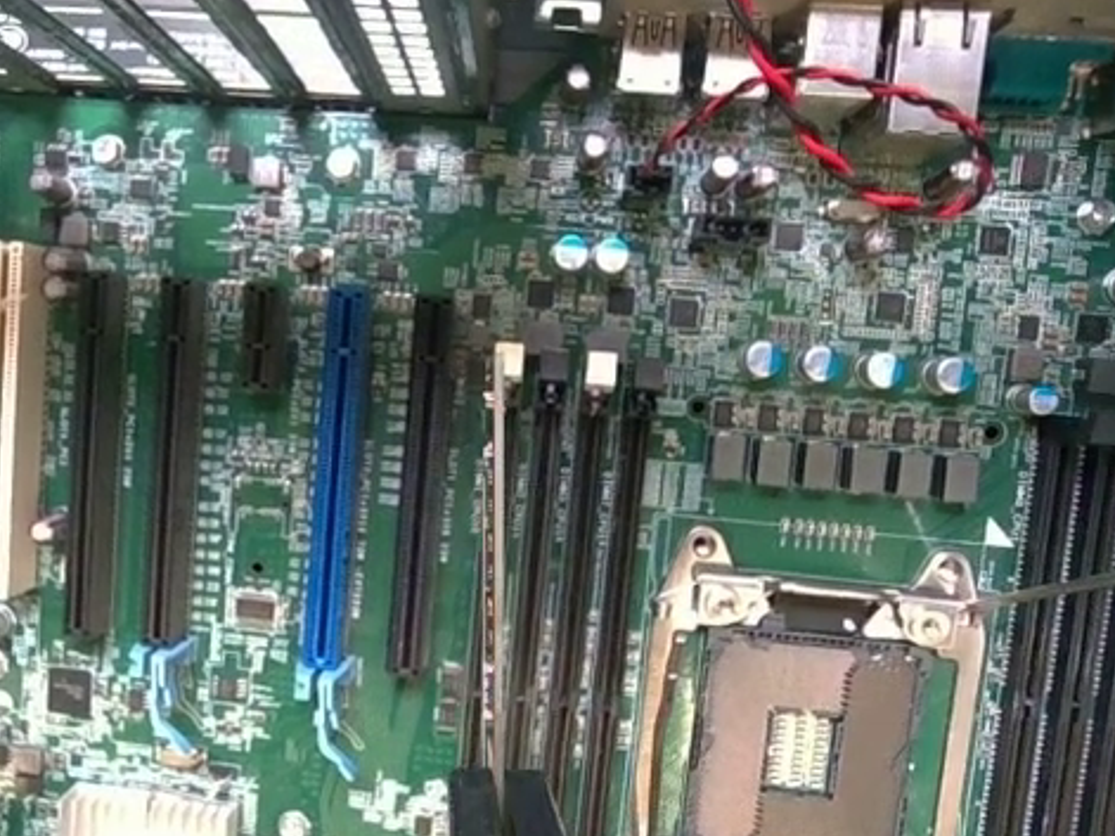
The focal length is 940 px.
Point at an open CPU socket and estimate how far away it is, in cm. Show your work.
Location: (806, 735)
Edge pixels: (644, 710), (974, 746)
Span in the image = √((974 - 644)² + (746 - 710)²) = 332 px
True span ≈ 7.8 cm
Distance from the camera = focal length × true span / span in the image = 940 × 7.8 / 332 = 22.1 cm
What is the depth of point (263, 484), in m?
0.233
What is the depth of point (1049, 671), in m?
0.216
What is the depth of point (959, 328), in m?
0.213
